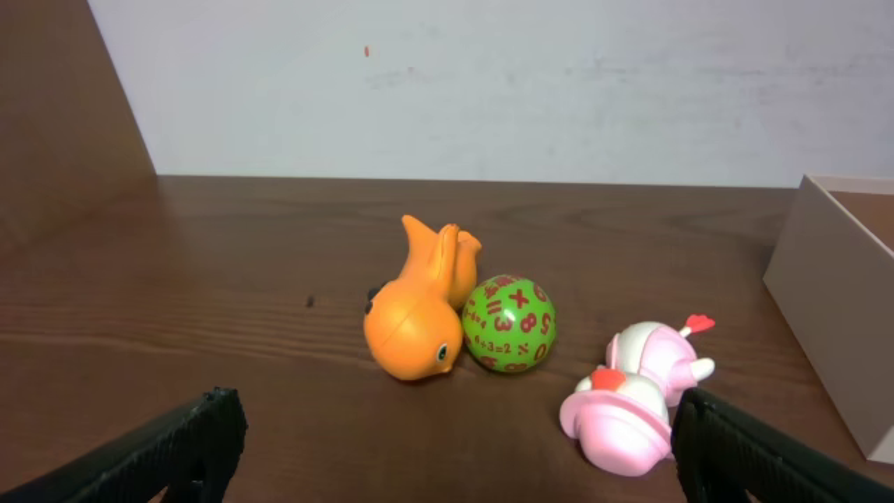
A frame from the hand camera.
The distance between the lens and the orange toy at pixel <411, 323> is 11.6 in.
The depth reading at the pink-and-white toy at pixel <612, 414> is 9.7 in.
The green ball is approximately 2.4 in in width.
